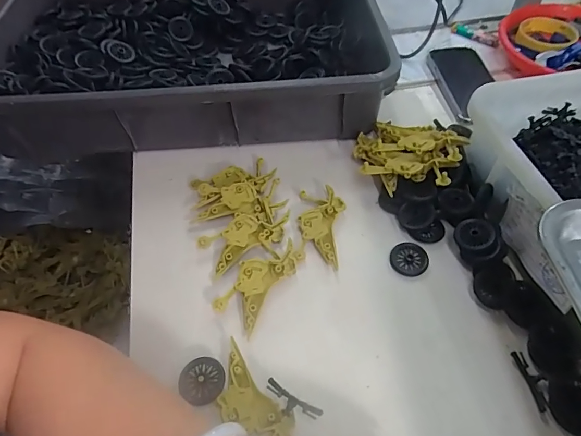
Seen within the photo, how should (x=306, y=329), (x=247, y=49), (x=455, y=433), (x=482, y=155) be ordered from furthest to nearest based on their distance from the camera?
(x=247, y=49) → (x=482, y=155) → (x=306, y=329) → (x=455, y=433)

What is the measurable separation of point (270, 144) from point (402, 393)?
322 mm

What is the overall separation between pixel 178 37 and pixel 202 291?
1.338ft

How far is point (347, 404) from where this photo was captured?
0.338 meters

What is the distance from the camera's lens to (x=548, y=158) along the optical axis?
42.6cm

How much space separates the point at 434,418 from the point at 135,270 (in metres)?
0.310

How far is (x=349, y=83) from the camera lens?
44.0 cm

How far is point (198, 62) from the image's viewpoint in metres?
0.613

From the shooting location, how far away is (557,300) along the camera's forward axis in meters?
0.355

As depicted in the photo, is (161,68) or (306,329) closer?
(306,329)

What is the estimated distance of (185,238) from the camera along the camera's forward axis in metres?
0.443

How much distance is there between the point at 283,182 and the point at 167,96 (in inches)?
6.21

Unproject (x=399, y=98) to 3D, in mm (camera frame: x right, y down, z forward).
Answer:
(158, -172, 594)

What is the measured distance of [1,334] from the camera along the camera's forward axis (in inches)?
10.52

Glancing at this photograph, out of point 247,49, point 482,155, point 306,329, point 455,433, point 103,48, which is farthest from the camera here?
point 247,49

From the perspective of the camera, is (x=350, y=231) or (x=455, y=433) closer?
(x=455, y=433)

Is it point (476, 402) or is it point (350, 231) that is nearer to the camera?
point (476, 402)

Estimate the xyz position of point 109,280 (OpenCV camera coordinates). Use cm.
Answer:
(-35.1, 12.1, 79.6)

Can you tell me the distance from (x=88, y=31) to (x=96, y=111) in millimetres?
210

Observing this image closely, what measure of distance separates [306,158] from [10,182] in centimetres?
51.8

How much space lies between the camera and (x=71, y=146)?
49.4 cm

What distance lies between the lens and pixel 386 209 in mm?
455

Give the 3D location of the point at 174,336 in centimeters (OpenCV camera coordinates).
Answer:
(-10.7, 10.9, 37.9)
